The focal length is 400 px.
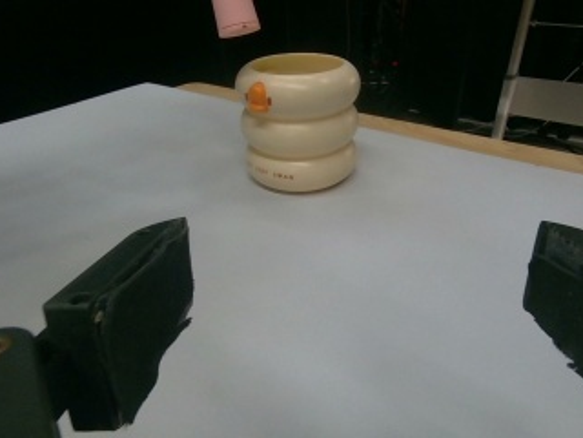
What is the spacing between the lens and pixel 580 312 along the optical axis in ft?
0.24

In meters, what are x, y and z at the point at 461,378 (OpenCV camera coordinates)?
(0.083, 0.078, 0.187)

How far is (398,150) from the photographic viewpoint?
409 millimetres

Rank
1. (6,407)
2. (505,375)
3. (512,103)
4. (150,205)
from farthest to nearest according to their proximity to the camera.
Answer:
(512,103) > (150,205) > (505,375) > (6,407)

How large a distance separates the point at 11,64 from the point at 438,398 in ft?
3.15

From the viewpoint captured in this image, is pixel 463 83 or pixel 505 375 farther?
pixel 463 83

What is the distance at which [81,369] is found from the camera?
65 mm

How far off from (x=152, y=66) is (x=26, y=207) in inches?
33.49

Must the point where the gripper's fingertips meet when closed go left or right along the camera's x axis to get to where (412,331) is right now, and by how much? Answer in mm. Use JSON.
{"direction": "right", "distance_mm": 50}

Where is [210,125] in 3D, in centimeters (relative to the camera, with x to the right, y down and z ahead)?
(-9.9, -11.6, 49.8)

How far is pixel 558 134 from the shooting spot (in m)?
1.84

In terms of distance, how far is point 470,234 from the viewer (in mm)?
282

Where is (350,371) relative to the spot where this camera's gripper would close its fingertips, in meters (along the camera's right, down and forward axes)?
(0.013, 0.070, 0.085)

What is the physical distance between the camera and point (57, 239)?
308mm

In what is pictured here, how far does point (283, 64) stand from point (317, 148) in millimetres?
97

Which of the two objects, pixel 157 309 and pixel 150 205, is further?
pixel 150 205

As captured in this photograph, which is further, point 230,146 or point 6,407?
point 230,146

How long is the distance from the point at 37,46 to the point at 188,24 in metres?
0.47

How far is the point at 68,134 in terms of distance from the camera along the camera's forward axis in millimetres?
495

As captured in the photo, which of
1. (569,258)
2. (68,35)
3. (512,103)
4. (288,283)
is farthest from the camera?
(512,103)

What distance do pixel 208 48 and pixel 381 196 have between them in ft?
3.74

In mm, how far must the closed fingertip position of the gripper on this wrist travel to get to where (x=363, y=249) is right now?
168

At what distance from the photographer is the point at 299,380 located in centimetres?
19.4

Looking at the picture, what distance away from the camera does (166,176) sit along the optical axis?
38.7 centimetres

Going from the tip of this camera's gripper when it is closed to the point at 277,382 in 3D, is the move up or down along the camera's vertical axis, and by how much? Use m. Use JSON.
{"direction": "down", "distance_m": 0.073}

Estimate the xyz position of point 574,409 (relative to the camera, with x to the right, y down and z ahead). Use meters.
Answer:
(0.128, 0.086, 0.169)

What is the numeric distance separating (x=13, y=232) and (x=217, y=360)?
0.714ft
